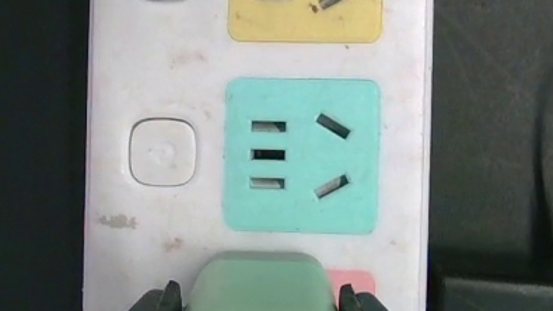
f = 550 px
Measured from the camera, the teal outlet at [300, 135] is 12 centimetres away.
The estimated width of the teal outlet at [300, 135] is 3 centimetres.
